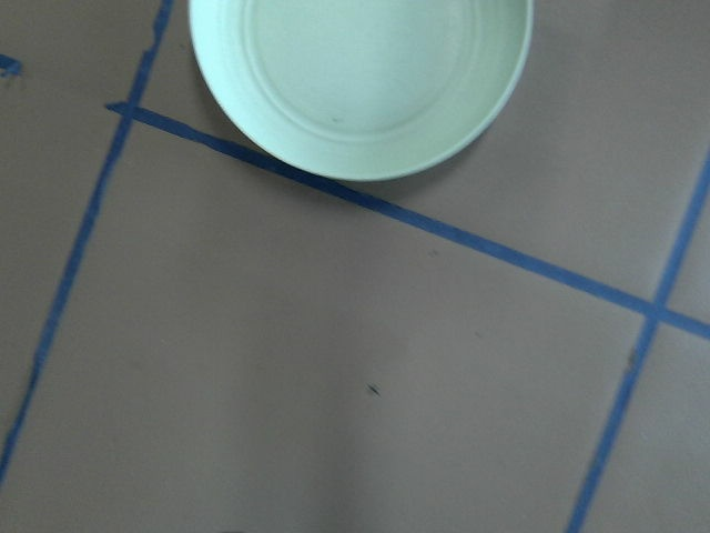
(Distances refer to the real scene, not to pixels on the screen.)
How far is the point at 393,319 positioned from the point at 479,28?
21.3 cm

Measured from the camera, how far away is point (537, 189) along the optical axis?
0.37 m

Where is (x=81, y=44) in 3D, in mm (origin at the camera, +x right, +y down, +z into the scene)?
(-204, -163, 380)

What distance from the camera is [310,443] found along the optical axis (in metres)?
0.38

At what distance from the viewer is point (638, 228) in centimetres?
36.7

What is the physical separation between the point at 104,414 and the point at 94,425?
1.2 cm

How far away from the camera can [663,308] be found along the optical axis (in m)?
0.37

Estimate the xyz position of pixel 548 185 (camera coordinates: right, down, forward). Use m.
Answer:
(0.138, -0.057, 0.369)

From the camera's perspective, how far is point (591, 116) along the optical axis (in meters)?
0.37

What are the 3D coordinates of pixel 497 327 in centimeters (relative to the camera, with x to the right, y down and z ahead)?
(10.2, 4.5, 37.1)

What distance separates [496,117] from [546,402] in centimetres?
20.9

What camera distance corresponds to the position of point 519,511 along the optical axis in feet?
1.22

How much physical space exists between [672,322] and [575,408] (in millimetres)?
93

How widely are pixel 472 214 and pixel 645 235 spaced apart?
0.12 meters

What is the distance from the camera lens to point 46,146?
38.2 cm

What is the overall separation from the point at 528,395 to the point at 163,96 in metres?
0.34

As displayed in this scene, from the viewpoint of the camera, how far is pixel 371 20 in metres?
0.36

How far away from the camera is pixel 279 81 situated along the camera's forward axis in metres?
0.36
